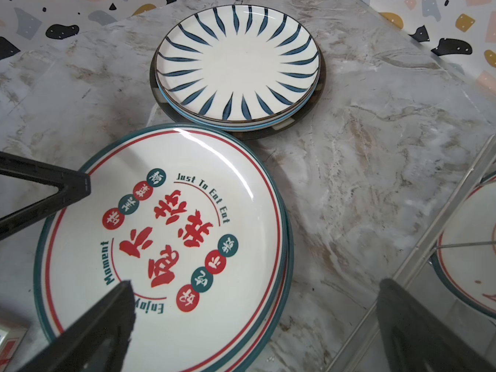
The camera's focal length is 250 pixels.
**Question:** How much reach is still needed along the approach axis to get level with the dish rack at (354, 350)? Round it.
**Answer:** 5 cm

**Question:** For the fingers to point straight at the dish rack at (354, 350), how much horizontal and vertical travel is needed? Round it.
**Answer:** 8 cm right, 14 cm down

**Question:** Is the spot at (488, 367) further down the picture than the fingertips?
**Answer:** yes

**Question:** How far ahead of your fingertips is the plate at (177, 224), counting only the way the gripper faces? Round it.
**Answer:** 12 cm

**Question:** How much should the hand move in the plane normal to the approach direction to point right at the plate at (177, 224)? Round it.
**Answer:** 7 cm left, 7 cm down

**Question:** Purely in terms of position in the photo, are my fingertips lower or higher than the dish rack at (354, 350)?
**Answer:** higher

